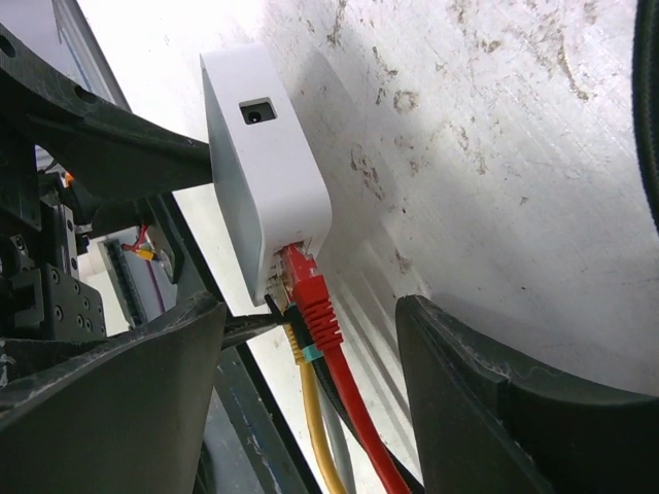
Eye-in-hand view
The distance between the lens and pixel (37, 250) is 18.9 centimetres.
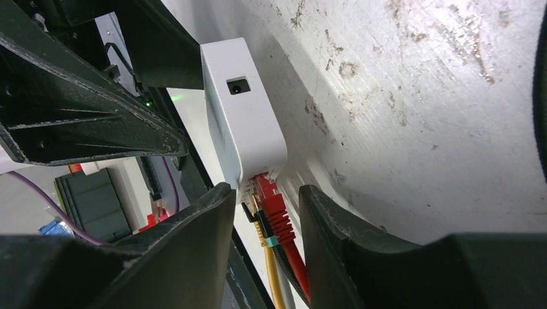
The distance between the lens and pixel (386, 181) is 12.2 centimetres.
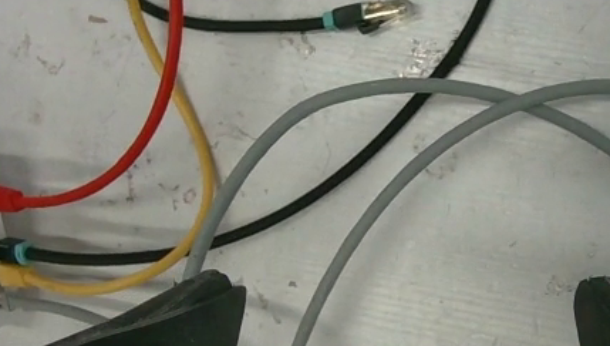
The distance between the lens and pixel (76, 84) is 38.5 centimetres.
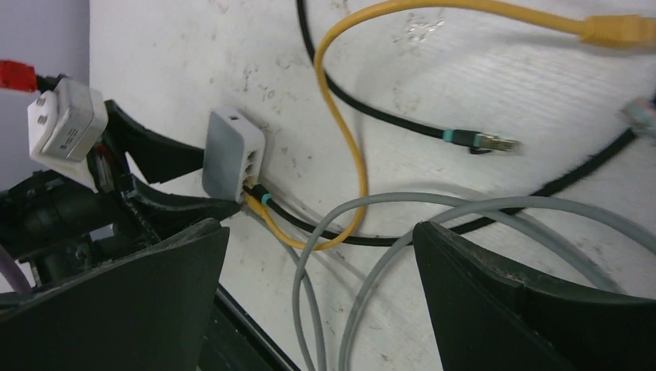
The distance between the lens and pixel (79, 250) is 46.2 centimetres.
